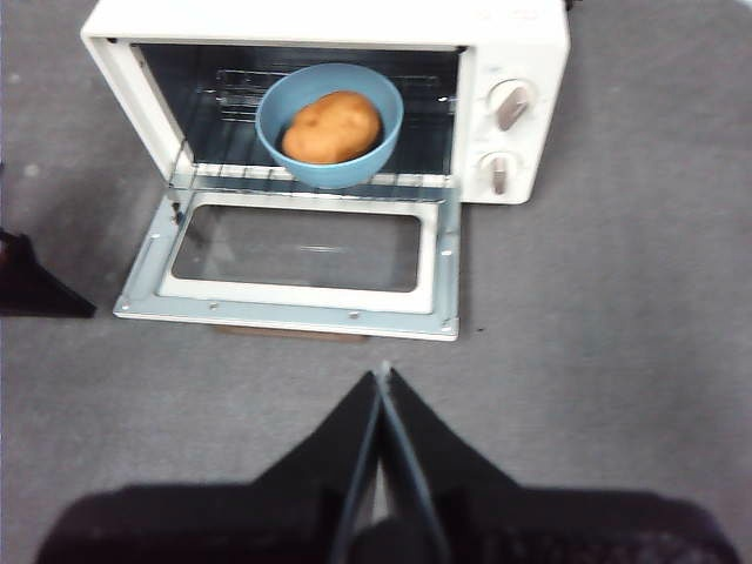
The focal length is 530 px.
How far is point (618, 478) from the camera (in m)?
0.407
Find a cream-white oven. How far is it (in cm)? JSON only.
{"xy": [517, 48], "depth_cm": 36.9}
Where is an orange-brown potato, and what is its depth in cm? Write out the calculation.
Position in the image: (331, 128)
Endpoints: (285, 154), (375, 109)
Size in pixels = sqrt((375 - 285)^2 + (154 - 109)^2) = 101 px
True size ≈ 8.6 cm
Depth = focal length * true size / size in pixels = 530 * 8.6 / 101 = 45.1 cm
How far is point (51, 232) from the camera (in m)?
0.550
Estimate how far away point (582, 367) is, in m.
0.455
